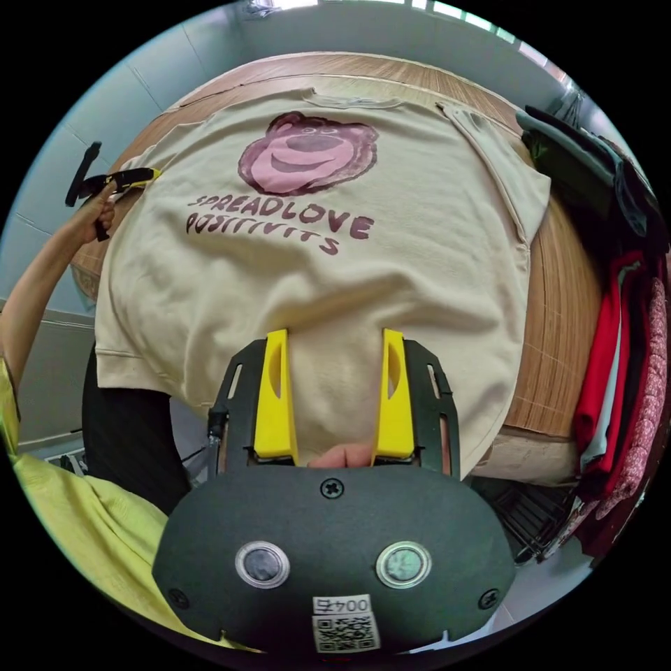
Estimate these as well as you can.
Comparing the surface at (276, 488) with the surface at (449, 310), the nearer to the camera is the surface at (276, 488).
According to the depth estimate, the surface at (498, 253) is 6 inches from the camera.
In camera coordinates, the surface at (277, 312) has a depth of 6 inches.
